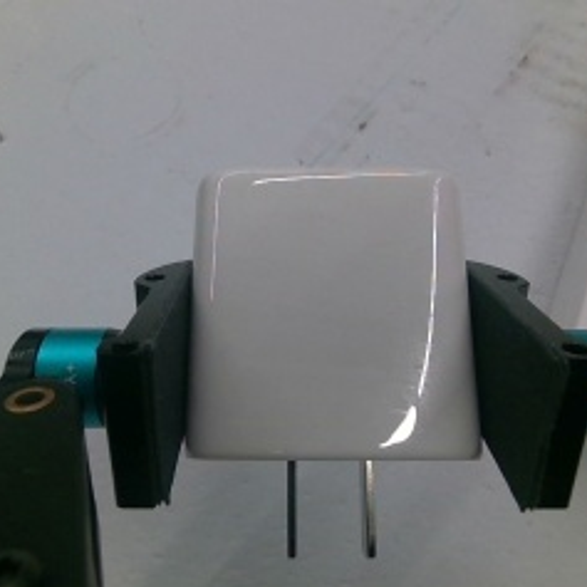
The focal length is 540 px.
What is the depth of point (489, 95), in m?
0.21
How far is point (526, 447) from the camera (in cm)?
6.6
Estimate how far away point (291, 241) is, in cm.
8.2
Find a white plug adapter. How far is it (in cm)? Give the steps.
Location: (333, 365)
Opposite edges: (334, 172), (334, 459)
Span in pixels = 459 - 172 = 287 px
Actual span ~ 4.4 cm
Distance = focal length * actual span / span in pixels = 540 * 4.4 / 287 = 8.3 cm
